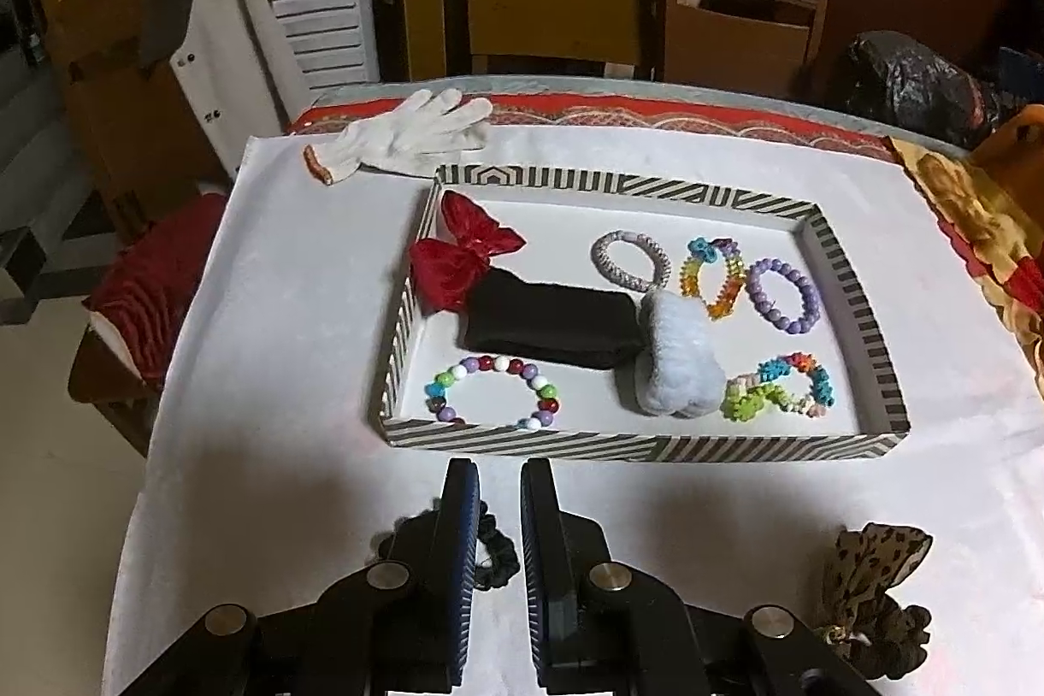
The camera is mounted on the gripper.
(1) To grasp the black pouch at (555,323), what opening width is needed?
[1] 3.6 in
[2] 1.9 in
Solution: [2]
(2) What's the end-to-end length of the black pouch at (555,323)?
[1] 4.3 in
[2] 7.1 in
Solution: [1]
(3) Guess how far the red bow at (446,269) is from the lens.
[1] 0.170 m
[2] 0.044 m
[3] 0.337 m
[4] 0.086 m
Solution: [3]
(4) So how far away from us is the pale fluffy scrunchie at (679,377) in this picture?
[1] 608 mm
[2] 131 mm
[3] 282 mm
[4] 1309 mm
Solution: [3]
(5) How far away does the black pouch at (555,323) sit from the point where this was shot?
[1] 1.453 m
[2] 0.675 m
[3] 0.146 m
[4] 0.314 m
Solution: [4]
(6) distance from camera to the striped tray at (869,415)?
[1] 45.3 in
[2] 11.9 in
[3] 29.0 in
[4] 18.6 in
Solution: [2]
